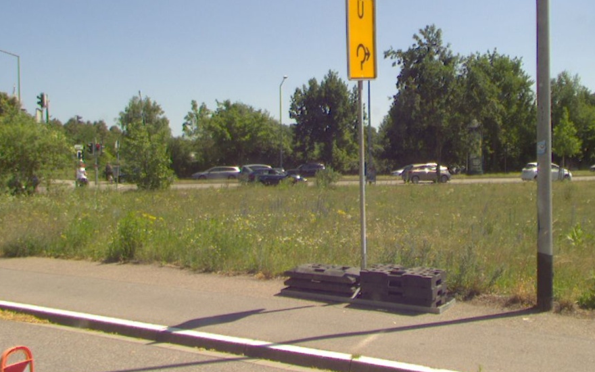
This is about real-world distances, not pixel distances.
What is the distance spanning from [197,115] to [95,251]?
60493 millimetres

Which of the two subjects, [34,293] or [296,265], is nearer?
[34,293]

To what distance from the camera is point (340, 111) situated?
67835 mm

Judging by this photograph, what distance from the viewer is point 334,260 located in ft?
29.1

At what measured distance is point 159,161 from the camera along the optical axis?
109 ft

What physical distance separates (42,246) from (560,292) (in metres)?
8.08

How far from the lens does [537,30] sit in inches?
245

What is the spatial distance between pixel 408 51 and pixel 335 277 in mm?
40184

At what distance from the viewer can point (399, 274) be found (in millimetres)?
6698

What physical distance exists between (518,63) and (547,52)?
7214 centimetres

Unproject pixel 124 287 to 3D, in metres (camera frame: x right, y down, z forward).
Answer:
(-2.08, 1.17, 8.12)

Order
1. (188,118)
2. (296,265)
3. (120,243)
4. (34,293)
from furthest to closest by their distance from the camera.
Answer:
(188,118)
(120,243)
(296,265)
(34,293)

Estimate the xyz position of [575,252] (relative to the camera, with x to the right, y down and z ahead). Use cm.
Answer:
(412, 95, 971)

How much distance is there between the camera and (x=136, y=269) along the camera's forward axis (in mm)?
9227

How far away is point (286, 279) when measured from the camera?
26.9 ft

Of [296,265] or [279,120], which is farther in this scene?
[279,120]

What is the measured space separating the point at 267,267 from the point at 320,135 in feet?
201

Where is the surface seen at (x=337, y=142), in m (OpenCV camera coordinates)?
(4.76, -5.04, 78.85)

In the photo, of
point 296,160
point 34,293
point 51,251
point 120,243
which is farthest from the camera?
point 296,160

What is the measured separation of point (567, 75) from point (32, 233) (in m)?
76.5

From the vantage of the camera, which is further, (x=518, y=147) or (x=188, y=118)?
(x=518, y=147)

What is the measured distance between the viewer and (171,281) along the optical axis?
27.4 ft

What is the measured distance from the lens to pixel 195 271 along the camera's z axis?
9006 millimetres
